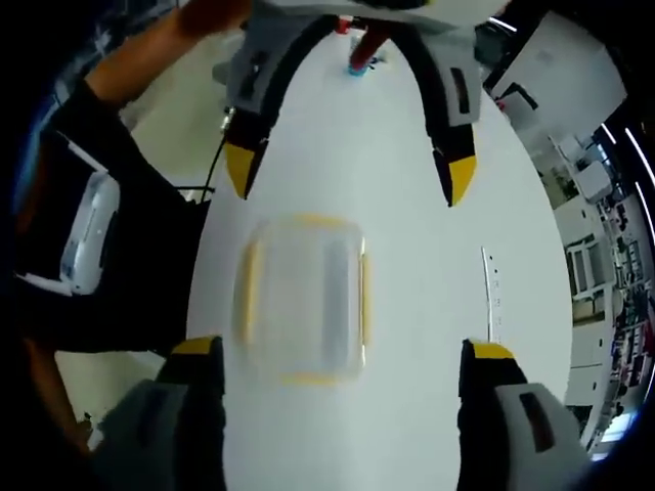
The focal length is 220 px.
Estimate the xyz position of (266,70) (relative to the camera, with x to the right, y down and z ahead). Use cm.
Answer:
(-3.7, -9.1, 7.7)

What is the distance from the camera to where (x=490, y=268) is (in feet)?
1.32

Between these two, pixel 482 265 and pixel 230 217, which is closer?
pixel 230 217

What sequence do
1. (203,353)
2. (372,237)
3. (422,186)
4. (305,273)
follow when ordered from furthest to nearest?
(422,186)
(372,237)
(305,273)
(203,353)

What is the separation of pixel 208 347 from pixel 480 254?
0.50 metres

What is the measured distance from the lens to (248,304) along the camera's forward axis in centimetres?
30.0

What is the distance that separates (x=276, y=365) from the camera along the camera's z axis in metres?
0.28

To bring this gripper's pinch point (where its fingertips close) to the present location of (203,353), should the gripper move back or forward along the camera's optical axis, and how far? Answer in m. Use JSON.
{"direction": "back", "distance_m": 0.047}

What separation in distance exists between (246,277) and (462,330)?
0.40m

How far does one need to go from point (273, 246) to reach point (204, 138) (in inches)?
60.93

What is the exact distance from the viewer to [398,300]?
344 mm

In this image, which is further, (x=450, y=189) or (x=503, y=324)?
(x=503, y=324)

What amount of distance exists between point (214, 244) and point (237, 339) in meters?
0.16

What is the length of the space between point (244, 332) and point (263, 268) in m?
0.11

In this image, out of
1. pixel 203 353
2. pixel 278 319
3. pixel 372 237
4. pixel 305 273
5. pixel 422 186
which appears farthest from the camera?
pixel 422 186

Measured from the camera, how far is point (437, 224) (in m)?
0.41

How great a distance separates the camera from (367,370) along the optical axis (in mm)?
297

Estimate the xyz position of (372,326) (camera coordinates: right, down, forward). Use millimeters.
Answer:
(53, 123, 322)

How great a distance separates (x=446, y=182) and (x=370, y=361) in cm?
28.0

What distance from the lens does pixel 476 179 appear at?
1.621 feet

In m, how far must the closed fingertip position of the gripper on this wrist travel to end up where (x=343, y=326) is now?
0.20

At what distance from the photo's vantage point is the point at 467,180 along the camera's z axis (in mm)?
129

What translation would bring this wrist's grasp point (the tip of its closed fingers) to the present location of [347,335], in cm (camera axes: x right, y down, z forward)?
(0.2, 7.7, 18.4)

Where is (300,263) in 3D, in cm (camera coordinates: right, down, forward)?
(-6.0, 2.3, 33.7)

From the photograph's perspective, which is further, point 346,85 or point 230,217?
point 346,85

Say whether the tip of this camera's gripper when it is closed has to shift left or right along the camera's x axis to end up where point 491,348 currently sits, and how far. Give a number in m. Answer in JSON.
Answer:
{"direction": "right", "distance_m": 0.067}

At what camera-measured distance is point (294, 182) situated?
0.39m
